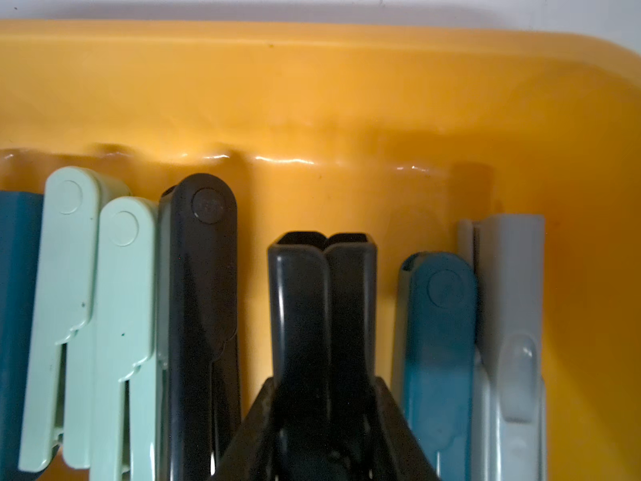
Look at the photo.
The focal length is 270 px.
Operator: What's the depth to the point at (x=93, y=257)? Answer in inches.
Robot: about 5 inches
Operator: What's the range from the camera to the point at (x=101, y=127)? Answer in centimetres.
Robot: about 15 centimetres
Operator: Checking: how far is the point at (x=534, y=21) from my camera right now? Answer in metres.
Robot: about 0.15 metres
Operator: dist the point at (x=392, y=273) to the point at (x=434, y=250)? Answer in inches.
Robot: about 1 inch
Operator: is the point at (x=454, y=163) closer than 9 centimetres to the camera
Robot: no
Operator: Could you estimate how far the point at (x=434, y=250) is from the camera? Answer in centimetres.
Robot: about 15 centimetres
